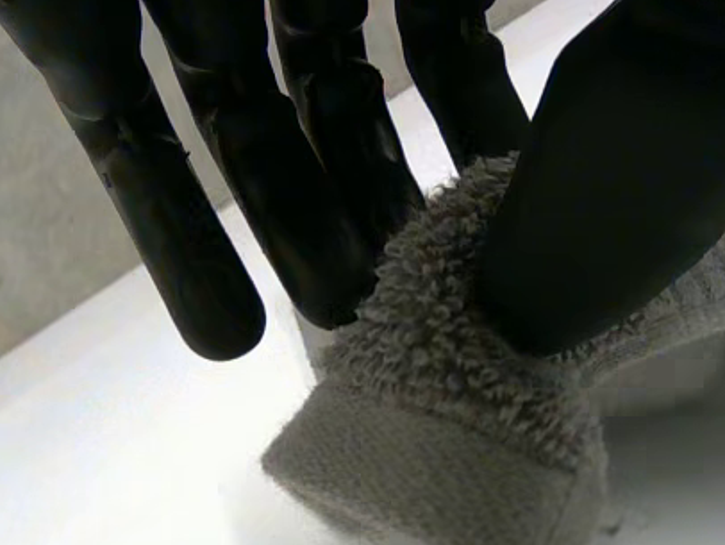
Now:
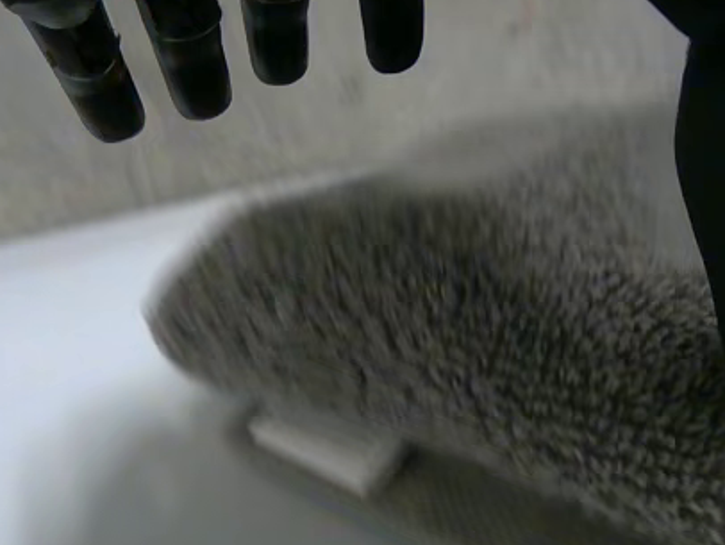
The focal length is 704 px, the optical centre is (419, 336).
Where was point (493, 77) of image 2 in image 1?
out of view
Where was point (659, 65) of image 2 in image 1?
out of view
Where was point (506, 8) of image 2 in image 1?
out of view
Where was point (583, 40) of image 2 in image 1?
out of view
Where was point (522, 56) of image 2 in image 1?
out of view
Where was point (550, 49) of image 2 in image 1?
out of view
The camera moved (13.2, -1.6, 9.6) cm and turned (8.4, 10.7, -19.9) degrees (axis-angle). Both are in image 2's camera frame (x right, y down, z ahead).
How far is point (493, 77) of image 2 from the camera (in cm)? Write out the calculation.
In image 1: out of view, so can't triangulate
Depth ≈ 75.7 cm
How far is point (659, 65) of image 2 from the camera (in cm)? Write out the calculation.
In image 1: out of view, so can't triangulate
Depth ≈ 87.4 cm
